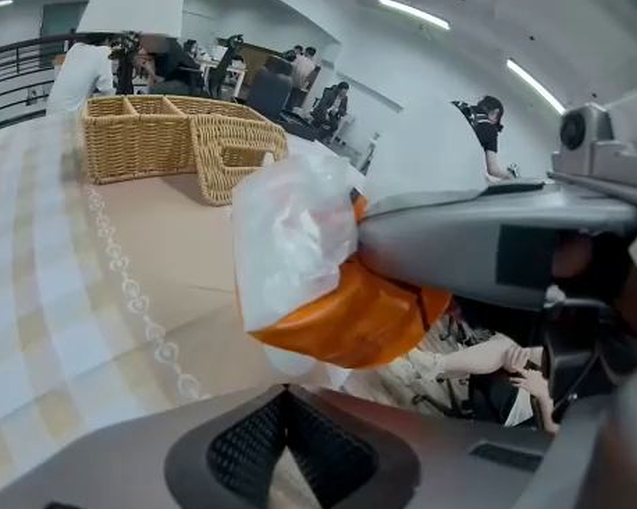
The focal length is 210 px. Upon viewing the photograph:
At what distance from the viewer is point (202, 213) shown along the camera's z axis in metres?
0.24

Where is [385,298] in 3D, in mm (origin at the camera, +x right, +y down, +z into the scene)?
(39, 24, 117)

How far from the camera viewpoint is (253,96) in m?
0.63

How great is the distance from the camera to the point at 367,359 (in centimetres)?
12.1

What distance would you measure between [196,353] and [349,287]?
0.13m

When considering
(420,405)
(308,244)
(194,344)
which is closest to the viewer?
(308,244)

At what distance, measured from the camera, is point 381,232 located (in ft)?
0.34

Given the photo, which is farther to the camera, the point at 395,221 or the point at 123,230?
the point at 123,230

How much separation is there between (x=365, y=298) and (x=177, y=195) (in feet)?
0.89

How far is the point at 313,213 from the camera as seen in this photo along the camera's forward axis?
100 millimetres

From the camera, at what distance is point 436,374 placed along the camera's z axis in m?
0.91

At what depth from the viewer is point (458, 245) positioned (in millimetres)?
79

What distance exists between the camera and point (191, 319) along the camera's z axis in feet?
0.50

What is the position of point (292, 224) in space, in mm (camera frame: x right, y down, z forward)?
(-12, -14, 95)

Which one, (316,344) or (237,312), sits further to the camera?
(237,312)

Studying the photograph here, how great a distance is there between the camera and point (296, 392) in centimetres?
7.2

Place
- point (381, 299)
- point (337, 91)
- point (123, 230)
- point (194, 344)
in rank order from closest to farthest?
point (381, 299)
point (194, 344)
point (123, 230)
point (337, 91)

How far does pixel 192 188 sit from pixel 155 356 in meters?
0.24

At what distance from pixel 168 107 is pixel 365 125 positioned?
490.8cm

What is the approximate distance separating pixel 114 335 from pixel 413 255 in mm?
206

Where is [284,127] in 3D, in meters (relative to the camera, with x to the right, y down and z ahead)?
(-0.108, -0.453, 0.693)

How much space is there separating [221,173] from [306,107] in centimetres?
509.8

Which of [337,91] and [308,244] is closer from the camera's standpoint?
[308,244]
